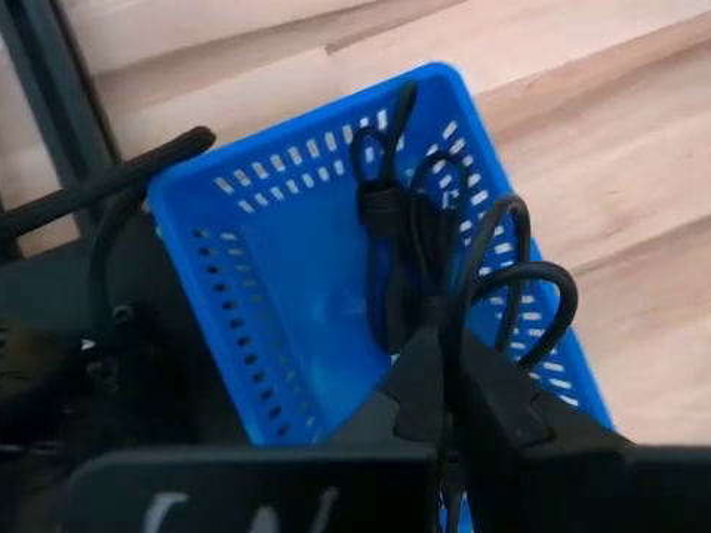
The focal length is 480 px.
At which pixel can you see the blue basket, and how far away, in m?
(267,320), 0.211 m

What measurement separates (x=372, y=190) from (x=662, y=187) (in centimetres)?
14.7

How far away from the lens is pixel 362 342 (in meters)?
0.218

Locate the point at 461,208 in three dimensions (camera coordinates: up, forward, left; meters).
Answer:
(0.022, 0.177, -0.040)

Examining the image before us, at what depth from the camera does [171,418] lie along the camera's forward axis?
19.1cm

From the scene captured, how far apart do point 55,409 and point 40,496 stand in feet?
0.174

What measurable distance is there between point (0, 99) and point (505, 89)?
0.227 m

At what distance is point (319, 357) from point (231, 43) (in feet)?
0.487

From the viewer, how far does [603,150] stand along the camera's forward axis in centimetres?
22.0

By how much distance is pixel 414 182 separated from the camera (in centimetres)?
18.2

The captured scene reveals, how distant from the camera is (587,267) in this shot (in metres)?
0.219

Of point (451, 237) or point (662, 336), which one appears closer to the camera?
point (451, 237)

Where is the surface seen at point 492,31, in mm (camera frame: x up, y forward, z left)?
(112, 223, -65)

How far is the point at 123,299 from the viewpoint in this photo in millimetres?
197

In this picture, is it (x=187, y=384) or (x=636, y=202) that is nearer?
(x=187, y=384)

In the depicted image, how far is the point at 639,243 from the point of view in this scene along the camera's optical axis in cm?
21.9

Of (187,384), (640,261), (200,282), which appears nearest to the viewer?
(200,282)

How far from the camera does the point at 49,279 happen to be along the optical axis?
19.7 centimetres
